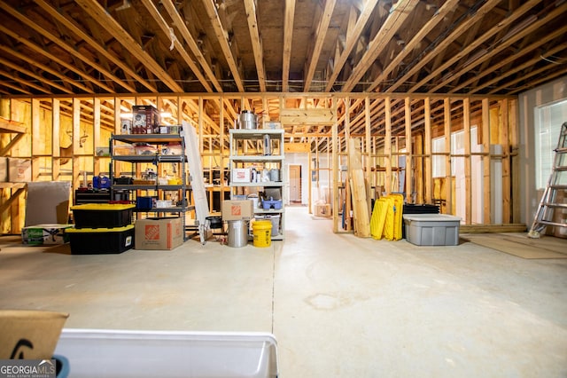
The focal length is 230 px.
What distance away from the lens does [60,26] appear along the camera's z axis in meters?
3.65

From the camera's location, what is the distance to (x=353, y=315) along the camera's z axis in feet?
6.03

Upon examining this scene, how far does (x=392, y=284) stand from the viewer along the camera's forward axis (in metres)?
2.42

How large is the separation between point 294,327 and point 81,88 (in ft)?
21.4

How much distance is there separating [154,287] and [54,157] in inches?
206

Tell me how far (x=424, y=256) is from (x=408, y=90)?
401 cm

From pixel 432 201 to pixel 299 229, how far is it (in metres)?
3.44

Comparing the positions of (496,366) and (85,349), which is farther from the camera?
(496,366)

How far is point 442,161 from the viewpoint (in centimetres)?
814

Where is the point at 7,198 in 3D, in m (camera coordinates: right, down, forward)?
(-6.25, 0.21, 5.29)

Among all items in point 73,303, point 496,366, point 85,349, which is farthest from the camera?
point 73,303

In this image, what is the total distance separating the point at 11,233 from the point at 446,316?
26.6ft

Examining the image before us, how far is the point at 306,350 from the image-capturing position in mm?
1455

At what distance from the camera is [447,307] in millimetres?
1952

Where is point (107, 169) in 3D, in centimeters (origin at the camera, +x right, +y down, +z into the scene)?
(-655, -74, 870)

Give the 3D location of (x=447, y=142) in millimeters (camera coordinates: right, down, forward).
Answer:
(3924, -1110, 5574)

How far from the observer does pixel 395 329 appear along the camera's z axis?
1656mm

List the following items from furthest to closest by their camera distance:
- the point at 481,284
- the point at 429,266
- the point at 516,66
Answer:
the point at 516,66, the point at 429,266, the point at 481,284

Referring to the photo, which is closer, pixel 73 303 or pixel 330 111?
pixel 73 303

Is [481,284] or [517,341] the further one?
[481,284]

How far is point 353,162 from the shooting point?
17.1ft

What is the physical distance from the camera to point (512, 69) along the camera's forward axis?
454 cm

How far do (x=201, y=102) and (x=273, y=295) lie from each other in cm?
492
